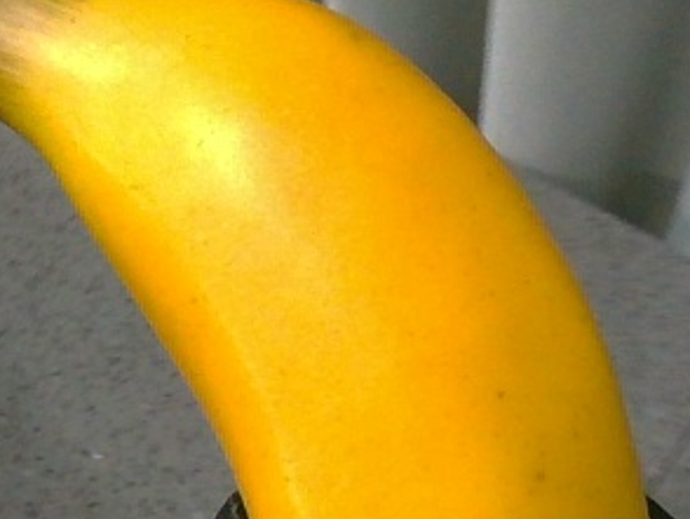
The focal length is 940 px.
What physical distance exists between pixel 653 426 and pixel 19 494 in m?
0.216

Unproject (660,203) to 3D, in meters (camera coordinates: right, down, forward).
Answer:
(0.130, -0.023, 0.390)

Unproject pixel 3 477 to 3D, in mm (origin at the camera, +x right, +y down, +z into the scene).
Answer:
(-118, 75, 316)

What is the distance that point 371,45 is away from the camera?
0.087m

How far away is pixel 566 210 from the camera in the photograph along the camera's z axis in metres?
0.376

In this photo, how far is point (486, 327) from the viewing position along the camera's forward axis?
0.072 m

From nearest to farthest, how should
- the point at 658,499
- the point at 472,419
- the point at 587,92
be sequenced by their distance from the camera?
the point at 472,419
the point at 658,499
the point at 587,92

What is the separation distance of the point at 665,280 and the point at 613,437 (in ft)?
0.967

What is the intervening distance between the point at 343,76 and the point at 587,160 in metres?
0.329

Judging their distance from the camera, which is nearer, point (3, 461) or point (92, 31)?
point (92, 31)

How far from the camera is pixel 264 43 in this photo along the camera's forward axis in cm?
8.3

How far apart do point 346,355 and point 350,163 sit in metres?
0.016

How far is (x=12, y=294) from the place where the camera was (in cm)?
36.6

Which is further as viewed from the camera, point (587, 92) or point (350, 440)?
point (587, 92)

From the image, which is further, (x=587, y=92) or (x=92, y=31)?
(x=587, y=92)

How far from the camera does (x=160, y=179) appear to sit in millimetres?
80

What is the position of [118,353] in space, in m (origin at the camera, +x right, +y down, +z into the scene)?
(-0.084, 0.035, 0.345)

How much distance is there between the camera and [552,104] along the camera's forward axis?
0.378 meters

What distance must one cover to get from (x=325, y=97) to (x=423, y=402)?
28 mm

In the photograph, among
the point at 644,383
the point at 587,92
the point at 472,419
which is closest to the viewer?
the point at 472,419

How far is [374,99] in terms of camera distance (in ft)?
0.266

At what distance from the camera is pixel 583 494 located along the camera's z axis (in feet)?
0.231
